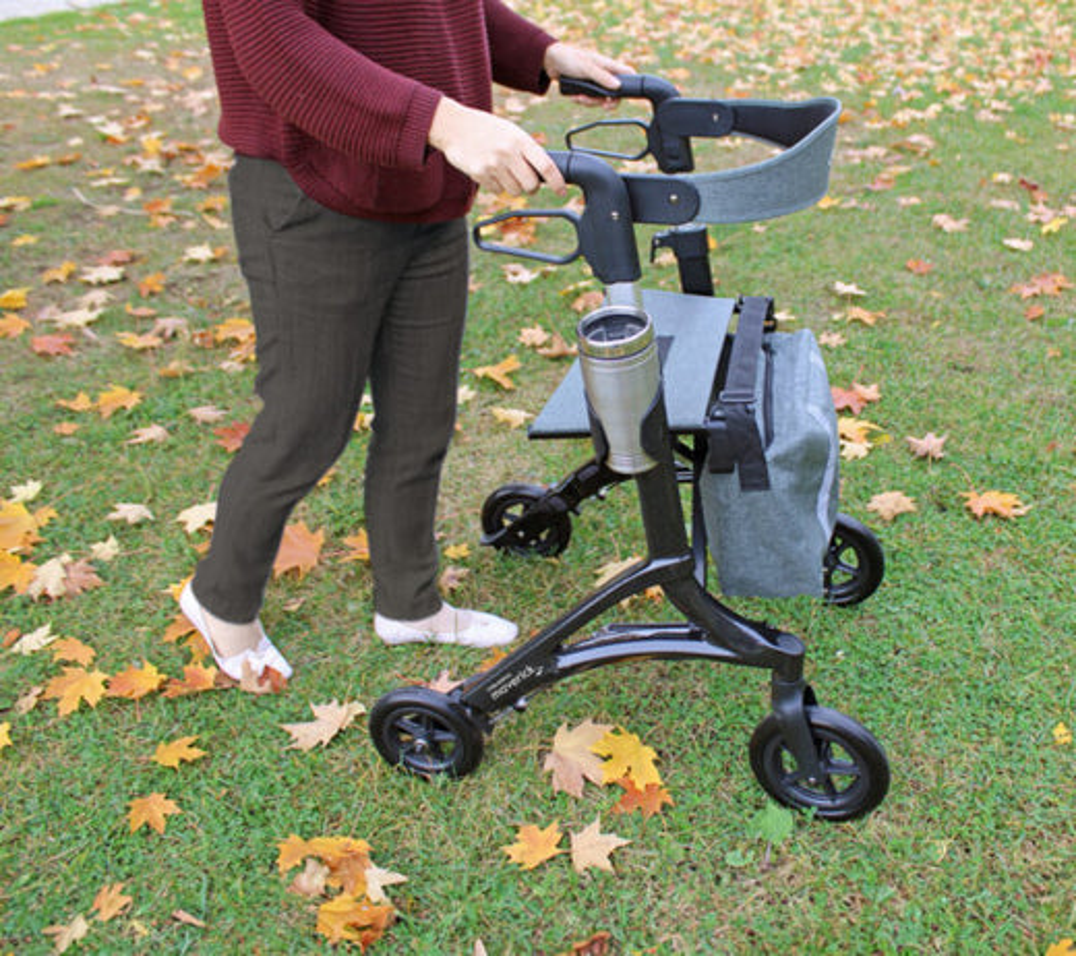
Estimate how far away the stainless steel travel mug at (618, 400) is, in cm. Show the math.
Edge pixels: (611, 306), (638, 474)
Physical span ≈ 25.3 cm
Span in pixels = √((638 - 611)² + (474 - 306)²) = 170 px
Focal length ≈ 970 px
Depth = focal length × physical span / span in pixels = 970 × 25.3 / 170 = 144.4 cm
